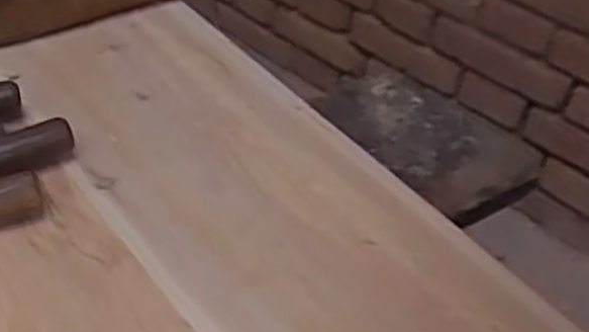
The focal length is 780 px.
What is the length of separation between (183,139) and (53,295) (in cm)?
12.3

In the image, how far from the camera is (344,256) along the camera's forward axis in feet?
1.164

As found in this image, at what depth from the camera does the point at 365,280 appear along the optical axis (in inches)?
13.60

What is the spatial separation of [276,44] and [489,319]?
51.44 inches

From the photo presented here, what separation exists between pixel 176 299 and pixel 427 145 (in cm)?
27.1

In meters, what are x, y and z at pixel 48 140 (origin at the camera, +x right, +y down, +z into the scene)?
(-0.119, -0.013, 0.370)

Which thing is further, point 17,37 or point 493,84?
point 493,84

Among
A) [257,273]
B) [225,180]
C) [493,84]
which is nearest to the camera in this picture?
[257,273]

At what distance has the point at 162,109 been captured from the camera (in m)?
0.432

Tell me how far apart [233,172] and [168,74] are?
9.5 cm

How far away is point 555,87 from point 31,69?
3.140ft

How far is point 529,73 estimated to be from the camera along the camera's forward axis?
4.095ft

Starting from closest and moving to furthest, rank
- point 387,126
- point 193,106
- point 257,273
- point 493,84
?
point 257,273, point 193,106, point 387,126, point 493,84

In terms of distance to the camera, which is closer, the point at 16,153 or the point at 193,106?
the point at 16,153

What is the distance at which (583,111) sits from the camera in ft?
4.025

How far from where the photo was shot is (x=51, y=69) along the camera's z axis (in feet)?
1.467

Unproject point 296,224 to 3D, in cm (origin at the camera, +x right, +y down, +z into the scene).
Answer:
(0.1, 2.7, 36.6)

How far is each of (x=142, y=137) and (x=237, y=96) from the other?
0.062 m

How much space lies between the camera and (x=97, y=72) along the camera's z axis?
453 millimetres

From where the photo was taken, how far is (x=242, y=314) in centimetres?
32.4

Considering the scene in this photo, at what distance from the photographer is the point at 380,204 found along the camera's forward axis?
379mm

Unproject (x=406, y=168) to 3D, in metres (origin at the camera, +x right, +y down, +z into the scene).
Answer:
(0.072, 0.002, 0.526)

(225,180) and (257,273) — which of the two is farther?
(225,180)
